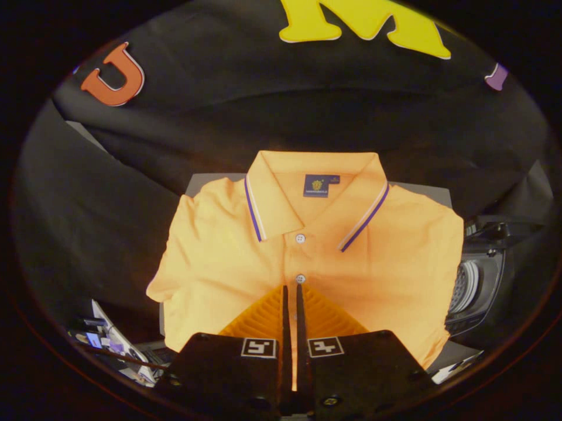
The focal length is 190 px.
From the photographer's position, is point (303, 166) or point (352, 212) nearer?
point (352, 212)

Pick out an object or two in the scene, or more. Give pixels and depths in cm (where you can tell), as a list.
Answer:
- washing machine (478, 286)
- folded orange polo shirt (241, 263): 19.0 cm

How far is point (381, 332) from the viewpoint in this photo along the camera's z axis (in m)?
0.062

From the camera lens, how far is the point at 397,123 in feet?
1.371

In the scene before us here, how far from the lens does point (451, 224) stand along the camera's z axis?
0.472 feet

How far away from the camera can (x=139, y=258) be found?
25.52 inches

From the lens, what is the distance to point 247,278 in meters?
0.182

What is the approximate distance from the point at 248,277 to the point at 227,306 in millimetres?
45

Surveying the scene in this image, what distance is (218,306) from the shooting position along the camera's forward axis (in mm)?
171

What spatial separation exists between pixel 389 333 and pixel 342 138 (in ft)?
1.923

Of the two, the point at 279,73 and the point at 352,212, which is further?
the point at 279,73

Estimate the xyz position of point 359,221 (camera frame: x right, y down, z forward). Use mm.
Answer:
(75, 12, 170)

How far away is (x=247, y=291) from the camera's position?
17.4cm

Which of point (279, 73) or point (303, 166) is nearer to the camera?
point (303, 166)

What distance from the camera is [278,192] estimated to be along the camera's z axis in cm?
20.3

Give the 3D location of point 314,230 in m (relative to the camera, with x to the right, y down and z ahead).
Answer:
(0.032, 0.022, 0.179)

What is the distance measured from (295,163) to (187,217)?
162 mm

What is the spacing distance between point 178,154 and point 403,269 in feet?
2.532
